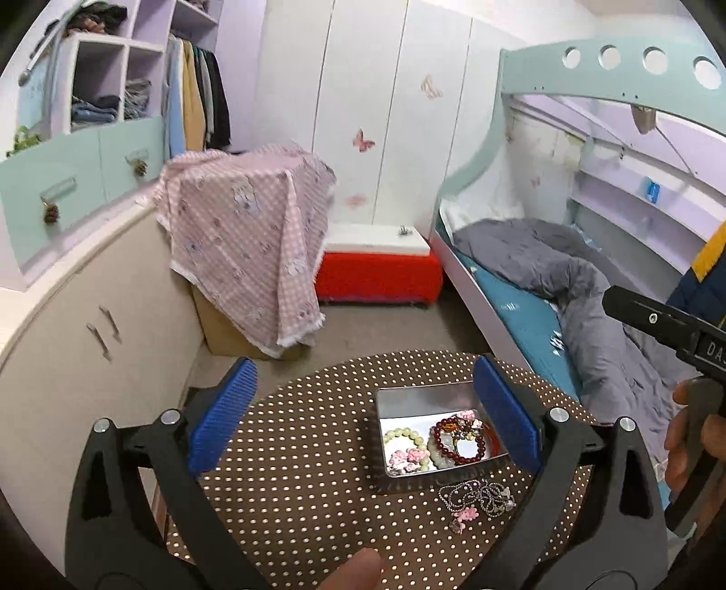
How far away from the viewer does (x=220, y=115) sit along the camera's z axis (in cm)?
102.9

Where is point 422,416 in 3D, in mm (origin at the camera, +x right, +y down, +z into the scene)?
(67, 158, 295)

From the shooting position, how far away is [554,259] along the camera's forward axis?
1036mm

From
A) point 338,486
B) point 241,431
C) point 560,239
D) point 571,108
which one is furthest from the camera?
point 560,239

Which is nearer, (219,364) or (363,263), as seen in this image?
(219,364)

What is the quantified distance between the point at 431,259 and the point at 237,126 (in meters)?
1.239

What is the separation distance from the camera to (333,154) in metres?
1.423

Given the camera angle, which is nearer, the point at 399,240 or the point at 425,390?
the point at 425,390

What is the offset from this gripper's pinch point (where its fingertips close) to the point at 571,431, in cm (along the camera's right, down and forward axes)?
(5.8, 0.8, -7.7)

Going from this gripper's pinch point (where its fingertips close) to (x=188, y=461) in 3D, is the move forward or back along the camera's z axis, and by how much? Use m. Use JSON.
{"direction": "back", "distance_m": 0.079}

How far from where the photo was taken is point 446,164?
1.513m

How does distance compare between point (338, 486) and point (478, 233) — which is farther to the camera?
point (478, 233)

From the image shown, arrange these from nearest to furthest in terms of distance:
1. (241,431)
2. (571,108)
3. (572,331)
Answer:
(241,431) < (572,331) < (571,108)

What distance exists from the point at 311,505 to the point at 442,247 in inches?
59.38

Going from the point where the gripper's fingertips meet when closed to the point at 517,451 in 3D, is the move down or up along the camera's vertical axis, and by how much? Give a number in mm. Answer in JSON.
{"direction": "down", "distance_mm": 18}

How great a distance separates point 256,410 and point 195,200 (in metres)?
0.775

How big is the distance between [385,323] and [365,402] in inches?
47.48

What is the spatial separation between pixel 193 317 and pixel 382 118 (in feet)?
4.451

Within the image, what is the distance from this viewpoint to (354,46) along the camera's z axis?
3.585ft

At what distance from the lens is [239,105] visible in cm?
111.8

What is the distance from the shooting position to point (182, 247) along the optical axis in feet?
2.710

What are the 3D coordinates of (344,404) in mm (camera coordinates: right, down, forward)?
(-23, 144, 305)

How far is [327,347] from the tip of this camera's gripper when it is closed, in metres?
1.223

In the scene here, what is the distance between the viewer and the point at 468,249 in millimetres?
1335

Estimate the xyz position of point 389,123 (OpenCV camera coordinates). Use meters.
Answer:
(0.136, -0.860, 1.359)

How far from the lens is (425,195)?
1.611 metres

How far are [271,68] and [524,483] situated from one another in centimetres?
174.1
